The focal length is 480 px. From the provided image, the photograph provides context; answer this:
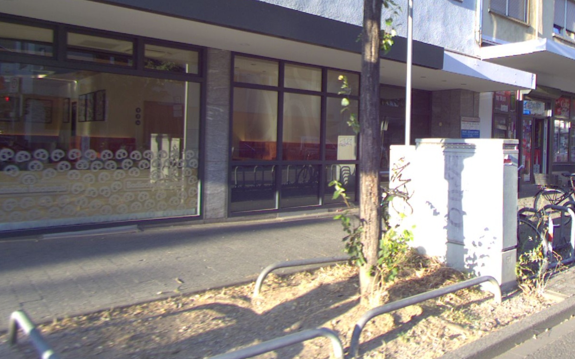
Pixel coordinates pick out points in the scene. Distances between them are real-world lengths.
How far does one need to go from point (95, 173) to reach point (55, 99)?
34.9ft

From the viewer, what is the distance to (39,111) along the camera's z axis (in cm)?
1605

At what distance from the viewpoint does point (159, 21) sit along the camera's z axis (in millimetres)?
6328

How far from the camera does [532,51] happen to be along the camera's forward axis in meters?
11.7

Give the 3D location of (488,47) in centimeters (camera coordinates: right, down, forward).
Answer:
(538, -338, 1215)

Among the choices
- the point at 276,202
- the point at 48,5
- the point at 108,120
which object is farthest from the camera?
the point at 108,120

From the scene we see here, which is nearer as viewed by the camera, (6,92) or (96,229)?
(96,229)

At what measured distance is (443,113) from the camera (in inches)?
487

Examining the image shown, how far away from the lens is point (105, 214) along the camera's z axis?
7227 millimetres

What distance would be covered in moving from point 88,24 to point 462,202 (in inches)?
212

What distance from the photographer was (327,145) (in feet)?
34.9

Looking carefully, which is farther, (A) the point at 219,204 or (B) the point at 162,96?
(B) the point at 162,96

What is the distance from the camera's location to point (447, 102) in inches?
485

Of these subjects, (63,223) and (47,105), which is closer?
(63,223)

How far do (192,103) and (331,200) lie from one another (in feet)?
10.8

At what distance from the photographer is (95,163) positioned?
7.09 metres

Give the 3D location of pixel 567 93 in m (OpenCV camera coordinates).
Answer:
(9.61, -2.84, 15.48)

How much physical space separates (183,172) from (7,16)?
3064mm

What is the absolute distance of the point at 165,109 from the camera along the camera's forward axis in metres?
12.4

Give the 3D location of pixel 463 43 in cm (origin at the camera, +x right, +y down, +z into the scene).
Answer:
(451, -335, 1172)

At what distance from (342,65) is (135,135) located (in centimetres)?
562

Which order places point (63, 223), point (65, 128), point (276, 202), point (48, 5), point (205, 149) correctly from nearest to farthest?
point (48, 5) < point (63, 223) < point (205, 149) < point (276, 202) < point (65, 128)

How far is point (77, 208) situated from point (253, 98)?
285 inches
